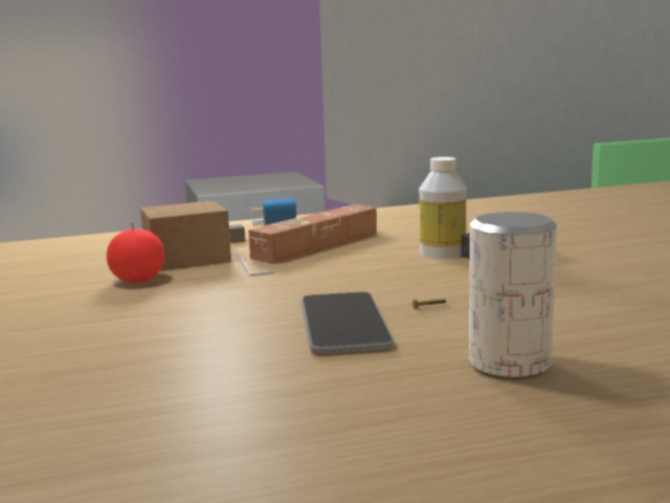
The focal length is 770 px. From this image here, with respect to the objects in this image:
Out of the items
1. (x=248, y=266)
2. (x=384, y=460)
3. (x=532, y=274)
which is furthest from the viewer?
(x=248, y=266)

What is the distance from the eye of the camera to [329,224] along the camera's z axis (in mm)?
1029

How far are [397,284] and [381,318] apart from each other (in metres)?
0.14

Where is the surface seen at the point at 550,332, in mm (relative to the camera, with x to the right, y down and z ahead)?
(168, 63, 605)

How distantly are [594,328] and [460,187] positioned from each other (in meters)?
0.30

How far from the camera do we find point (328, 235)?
3.381 feet

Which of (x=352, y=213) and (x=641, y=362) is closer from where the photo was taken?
(x=641, y=362)

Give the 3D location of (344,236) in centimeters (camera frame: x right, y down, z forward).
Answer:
(1.4, -2.1, 105.5)

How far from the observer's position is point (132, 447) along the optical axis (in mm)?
519

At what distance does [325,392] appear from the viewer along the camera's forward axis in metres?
0.59

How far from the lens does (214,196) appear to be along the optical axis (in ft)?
7.34

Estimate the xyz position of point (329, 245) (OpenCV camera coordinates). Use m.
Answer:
(-0.008, -0.008, 1.035)

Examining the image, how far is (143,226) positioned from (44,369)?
0.36 meters

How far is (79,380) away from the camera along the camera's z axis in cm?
63.1

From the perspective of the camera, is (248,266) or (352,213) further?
(352,213)

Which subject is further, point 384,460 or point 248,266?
point 248,266

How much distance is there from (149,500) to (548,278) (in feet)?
1.07

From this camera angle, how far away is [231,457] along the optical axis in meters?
0.50

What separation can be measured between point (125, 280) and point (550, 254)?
0.51 meters

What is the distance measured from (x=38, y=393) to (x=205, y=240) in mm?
383

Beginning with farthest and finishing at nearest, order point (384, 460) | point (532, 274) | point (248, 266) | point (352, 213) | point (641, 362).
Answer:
point (352, 213) → point (248, 266) → point (641, 362) → point (532, 274) → point (384, 460)

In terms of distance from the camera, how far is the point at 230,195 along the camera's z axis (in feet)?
7.38

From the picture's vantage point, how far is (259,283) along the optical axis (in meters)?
0.89
